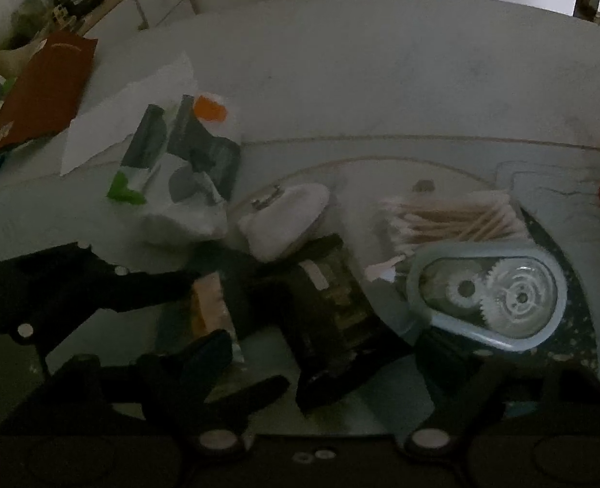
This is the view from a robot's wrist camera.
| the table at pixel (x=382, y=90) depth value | 26 cm |
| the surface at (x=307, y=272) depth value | 16 cm |
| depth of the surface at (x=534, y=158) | 20 cm |
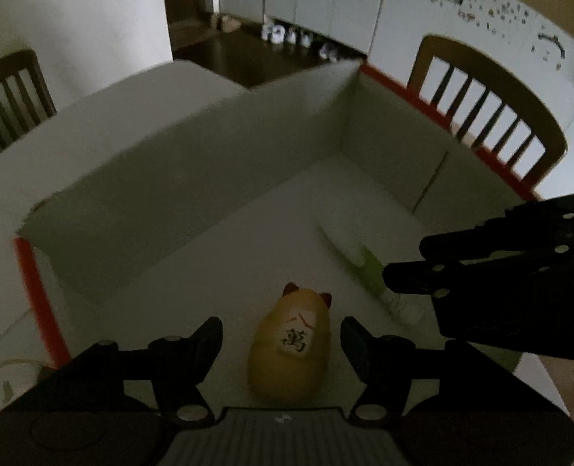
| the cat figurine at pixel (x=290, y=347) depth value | 13 cm |
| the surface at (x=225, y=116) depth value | 18 cm |
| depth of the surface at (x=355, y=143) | 26 cm |
